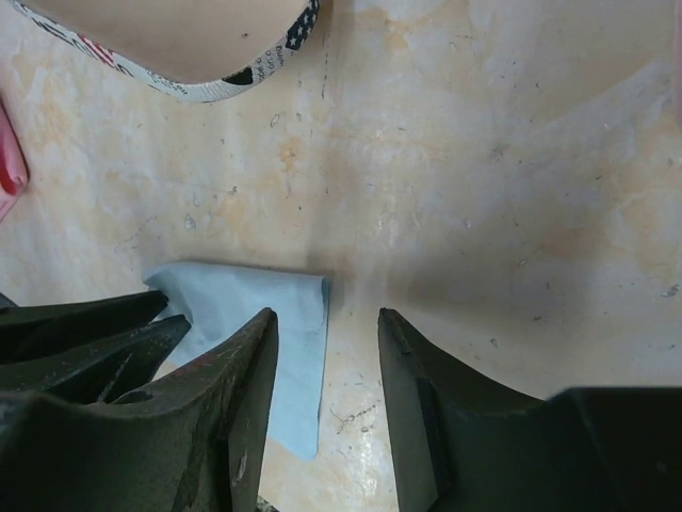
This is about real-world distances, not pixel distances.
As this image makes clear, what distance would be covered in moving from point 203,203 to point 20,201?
0.893ft

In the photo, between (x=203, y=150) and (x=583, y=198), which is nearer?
(x=583, y=198)

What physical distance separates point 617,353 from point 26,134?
1.334ft

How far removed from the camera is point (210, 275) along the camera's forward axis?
21.3 centimetres

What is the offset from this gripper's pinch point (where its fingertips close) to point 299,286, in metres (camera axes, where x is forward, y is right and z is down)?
(0.027, -0.013, -0.009)

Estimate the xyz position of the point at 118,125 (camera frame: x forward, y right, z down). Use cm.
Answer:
(24.1, -12.9, -7.8)

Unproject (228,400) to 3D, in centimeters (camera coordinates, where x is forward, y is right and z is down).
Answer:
(7.9, -2.1, 2.7)

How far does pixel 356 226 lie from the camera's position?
0.159 m

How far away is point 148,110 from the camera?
219 mm

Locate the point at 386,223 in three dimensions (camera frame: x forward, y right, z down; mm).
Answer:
(150, 16, -13)

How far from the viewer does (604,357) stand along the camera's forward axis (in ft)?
0.388

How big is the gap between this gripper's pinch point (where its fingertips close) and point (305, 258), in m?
0.038

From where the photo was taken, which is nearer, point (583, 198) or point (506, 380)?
point (583, 198)

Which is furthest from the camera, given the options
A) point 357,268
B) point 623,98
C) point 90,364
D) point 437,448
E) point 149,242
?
point 149,242

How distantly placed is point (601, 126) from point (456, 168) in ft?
0.129

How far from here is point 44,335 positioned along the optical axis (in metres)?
0.207

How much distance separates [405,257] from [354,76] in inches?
2.56

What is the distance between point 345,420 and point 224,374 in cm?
11.8

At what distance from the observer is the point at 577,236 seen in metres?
0.114

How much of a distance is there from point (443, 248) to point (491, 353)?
0.039 metres

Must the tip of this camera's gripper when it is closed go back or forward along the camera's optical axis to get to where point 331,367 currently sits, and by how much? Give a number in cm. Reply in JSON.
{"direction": "forward", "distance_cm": 3.8}

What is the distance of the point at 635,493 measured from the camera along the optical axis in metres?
0.030

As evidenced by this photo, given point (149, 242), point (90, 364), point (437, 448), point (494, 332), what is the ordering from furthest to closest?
1. point (149, 242)
2. point (90, 364)
3. point (494, 332)
4. point (437, 448)

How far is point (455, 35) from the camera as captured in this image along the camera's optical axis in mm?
120

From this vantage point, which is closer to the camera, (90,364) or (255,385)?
(255,385)

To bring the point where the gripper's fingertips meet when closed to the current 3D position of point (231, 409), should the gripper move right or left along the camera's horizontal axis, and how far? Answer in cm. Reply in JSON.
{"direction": "left", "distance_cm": 1.7}

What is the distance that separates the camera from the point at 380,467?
0.184 meters
